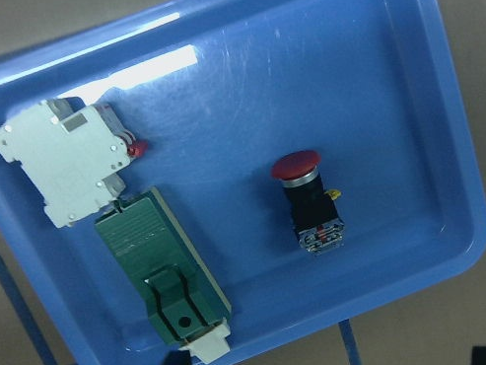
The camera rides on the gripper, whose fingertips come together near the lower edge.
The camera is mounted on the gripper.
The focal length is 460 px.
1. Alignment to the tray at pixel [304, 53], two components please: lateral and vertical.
You'd go 0.5 cm to the left and 14.0 cm up.
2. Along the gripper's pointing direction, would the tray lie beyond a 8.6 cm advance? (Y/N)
Y
